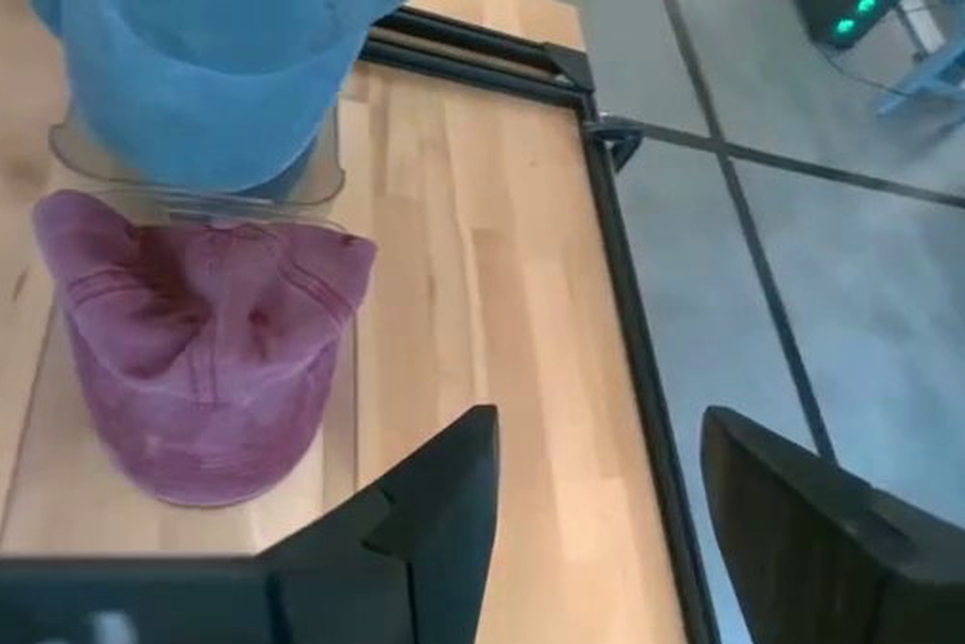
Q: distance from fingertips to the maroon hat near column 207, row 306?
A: 28.2 cm
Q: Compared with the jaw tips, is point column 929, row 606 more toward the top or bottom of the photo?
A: bottom
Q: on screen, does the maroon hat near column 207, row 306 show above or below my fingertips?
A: above
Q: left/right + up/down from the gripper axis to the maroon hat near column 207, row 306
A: left: 18.1 cm and down: 4.1 cm
